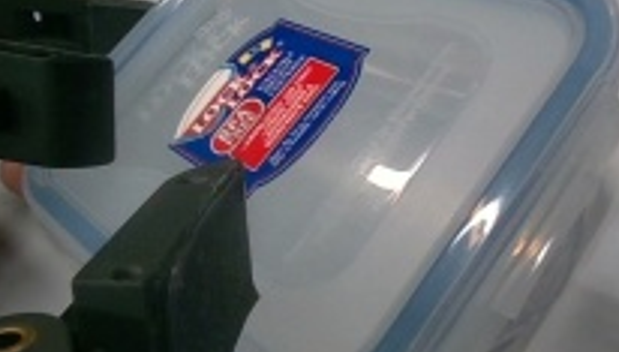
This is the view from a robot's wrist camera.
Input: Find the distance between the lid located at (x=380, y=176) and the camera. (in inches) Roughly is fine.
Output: 4 in
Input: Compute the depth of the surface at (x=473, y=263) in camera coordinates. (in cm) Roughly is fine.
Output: 9 cm
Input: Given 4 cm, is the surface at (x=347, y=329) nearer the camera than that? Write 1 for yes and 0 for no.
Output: 0
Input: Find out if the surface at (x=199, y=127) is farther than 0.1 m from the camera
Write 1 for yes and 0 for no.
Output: 1
